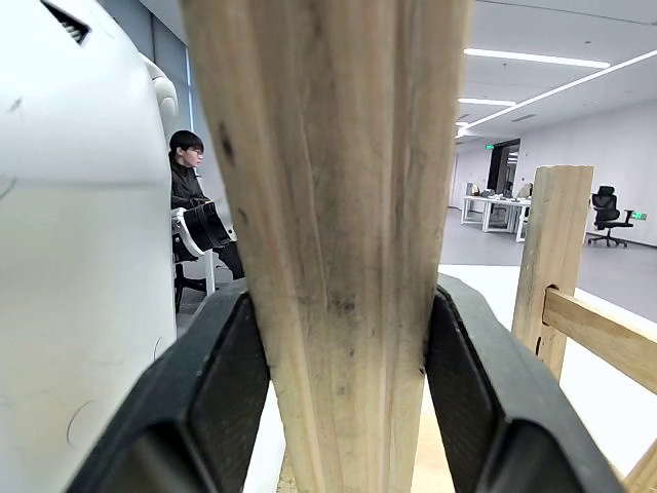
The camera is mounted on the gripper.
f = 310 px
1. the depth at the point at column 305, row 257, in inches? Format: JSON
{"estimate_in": 2.6}
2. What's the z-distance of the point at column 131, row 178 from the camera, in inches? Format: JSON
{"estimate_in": 6.9}
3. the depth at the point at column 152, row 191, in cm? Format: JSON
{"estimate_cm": 19.7}
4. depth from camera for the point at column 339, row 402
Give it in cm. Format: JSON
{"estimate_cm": 8.8}
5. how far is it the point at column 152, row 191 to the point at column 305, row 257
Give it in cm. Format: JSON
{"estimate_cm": 17.7}
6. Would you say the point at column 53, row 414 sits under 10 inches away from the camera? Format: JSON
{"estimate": true}
